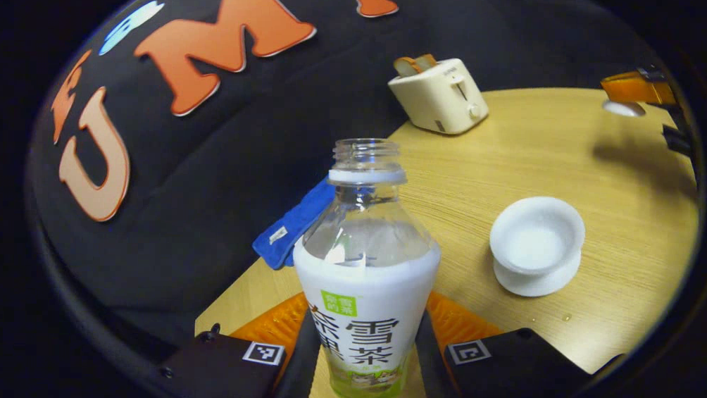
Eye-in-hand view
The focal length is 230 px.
The direct distance between the point at (511, 53) and the white teacup @ (536, 238) works out to 50.4 cm.
The image puts the white teacup @ (536, 238) at a depth of 14.9 cm.
The range from the camera to the point at (212, 146) is 38.7 cm.
The camera is separated from the point at (359, 232) by 7.7 cm.
The distance between the camera and the point at (356, 143) comes out to 8.1 cm.
Depth comparison of the point at (462, 163) and the point at (301, 62): the farther is the point at (301, 62).
